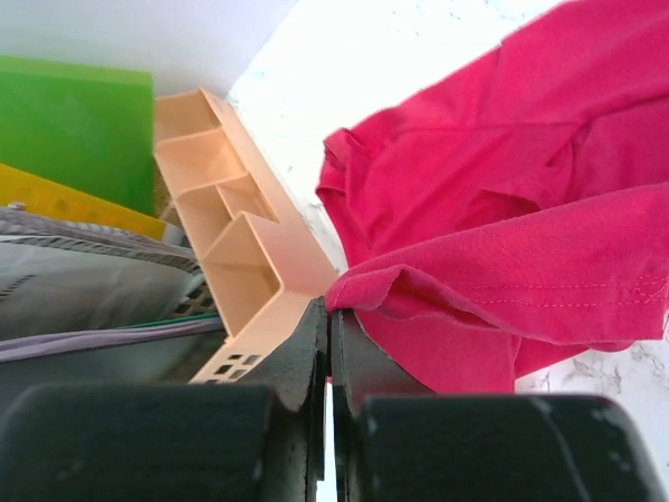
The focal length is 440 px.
Operator: Relative to the camera, is the surface at (x=197, y=163) nearer than the surface at (x=68, y=95)? (Y/N)
Robot: N
Operator: Please report the distance between the lens and the surface at (x=161, y=262). I need it in inches. Round it. Number only.
Robot: 13
Operator: How far from the camera would you say the surface at (x=19, y=166) is, in inches? Round it. Number only.
Robot: 15
Operator: Tell me how far into the scene the surface at (x=33, y=161) sits, measured from the camera. I need it in inches. Round it. Number only.
Robot: 16
Operator: From the camera, how far is the surface at (x=285, y=346), in inches? Round it. Number only.
Robot: 4
Operator: Distance, the surface at (x=341, y=134) to the surface at (x=197, y=163), in inches? Round it. Number only.
Robot: 7
